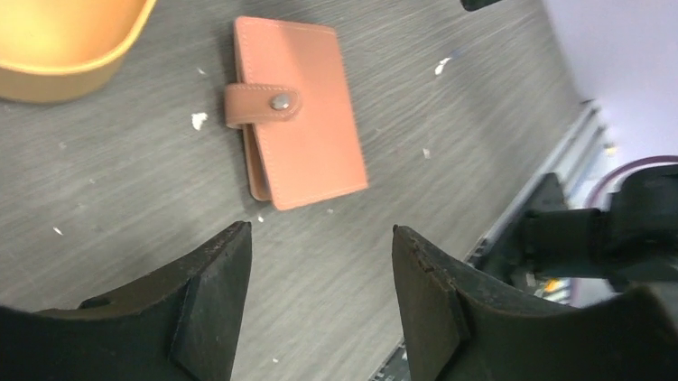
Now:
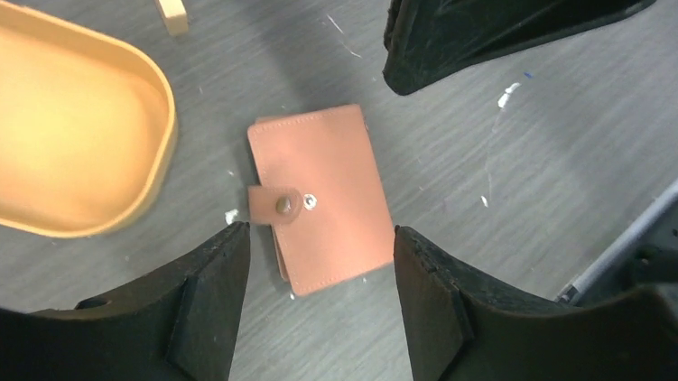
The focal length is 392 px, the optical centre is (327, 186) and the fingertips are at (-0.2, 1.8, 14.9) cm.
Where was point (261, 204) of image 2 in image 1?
[244, 103]
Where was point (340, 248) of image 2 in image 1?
[323, 164]
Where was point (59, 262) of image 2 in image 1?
out of view
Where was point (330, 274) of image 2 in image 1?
[311, 190]
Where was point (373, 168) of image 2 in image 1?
[346, 95]
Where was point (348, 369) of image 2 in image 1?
[312, 303]
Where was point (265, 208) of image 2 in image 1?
[251, 106]
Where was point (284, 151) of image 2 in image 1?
[273, 51]
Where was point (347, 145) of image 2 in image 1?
[327, 65]
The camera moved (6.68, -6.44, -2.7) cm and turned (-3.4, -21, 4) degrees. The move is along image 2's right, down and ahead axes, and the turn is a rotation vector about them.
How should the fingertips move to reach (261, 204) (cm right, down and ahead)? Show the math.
In image 1: (244, 103)
Lens distortion: small
Without the rotation = (244, 103) rotated by (3.4, 21, -4) degrees = (383, 80)
Parallax in y = 80 - 204 = -124 px
Pixels from centre = 80 - 186 = -106 px
Depth = (focal length * move down - pixels from centre * move ahead) / parallax = (392 * (-6.44) - (-106) * (-2.7)) / (-124) = (-2524.48 - 286.2) / (-124) = -2810.68 / (-124) = 22.7 cm
Right of the camera = (x - centre x) * depth / focal length = (261 - 327) * 22.7 / 392 = -3.8 cm
Down from the camera = (y - centre y) * depth / focal length = (204 - 186) * 22.7 / 392 = 1.0 cm
Offset = (right, down, depth) - fingertips = (-3.8, 1.0, 22.7) - (-0.2, 1.8, 14.9) = (-3.6, -0.8, 7.8) cm
If I closed now, would that point be between the fingertips? no
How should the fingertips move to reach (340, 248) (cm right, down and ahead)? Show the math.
In image 1: (323, 164)
Lens distortion: small
Without the rotation = (323, 164) rotated by (3.4, 21, -4) degrees = (471, 133)
Parallax in x = 471 - 340 = 131 px
Pixels from centre = 471 - 327 = 144 px
Depth = (focal length * move right - pixels from centre * move ahead) / parallax = (392 * 6.68 - 144 * (-2.7)) / 131 = (2618.56 - (-388.8)) / 131 = 3007.36 / 131 = 23.0 cm
Right of the camera = (x - centre x) * depth / focal length = (340 - 327) * 23.0 / 392 = 0.8 cm
Down from the camera = (y - centre y) * depth / focal length = (248 - 186) * 23.0 / 392 = 3.6 cm
Offset = (right, down, depth) - fingertips = (0.8, 3.6, 23.0) - (-0.2, 1.8, 14.9) = (1.0, 1.8, 8.1) cm
If I closed now, would that point be between the fingertips? no
